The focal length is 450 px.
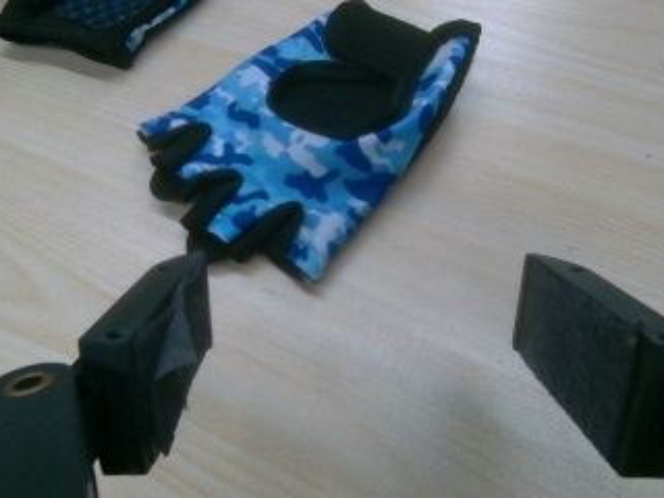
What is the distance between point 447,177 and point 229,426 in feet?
0.351

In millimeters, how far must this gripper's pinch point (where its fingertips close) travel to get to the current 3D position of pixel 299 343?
33

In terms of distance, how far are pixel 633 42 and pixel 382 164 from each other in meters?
0.129

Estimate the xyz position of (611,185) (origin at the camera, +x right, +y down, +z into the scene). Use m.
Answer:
(0.094, -0.021, 0.153)

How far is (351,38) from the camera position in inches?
6.76

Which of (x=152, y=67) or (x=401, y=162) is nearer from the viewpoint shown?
(x=401, y=162)

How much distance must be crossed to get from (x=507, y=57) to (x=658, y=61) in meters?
0.058

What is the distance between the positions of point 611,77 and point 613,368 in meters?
0.152

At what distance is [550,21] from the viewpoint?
0.195 m

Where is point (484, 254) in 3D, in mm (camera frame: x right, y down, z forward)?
(48, 2, 144)

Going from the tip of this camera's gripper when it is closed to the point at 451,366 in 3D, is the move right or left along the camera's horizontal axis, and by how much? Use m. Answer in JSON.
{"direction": "right", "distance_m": 0.027}

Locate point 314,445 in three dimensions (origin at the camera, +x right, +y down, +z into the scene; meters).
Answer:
(-0.005, 0.052, 0.119)

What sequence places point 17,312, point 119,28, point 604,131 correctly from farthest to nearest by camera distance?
1. point 119,28
2. point 604,131
3. point 17,312

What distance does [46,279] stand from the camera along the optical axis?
5.84 inches

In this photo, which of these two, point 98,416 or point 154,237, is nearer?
point 98,416

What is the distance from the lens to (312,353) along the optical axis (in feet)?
0.431

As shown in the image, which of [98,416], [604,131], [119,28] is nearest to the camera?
[98,416]

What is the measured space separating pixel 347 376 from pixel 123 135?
0.129 metres

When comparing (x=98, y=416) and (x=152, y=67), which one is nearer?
(x=98, y=416)

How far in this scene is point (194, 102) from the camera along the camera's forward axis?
6.64 inches

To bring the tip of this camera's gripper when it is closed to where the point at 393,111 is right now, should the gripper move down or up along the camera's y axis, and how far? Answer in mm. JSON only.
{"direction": "up", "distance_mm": 52}

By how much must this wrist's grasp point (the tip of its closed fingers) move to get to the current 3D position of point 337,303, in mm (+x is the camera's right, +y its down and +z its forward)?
(-4, 10, 26)

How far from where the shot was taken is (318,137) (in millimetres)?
147

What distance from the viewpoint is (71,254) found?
15.2 centimetres

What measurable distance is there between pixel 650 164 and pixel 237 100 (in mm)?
147

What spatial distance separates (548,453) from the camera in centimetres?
11.5

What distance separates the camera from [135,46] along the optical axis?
0.203 metres
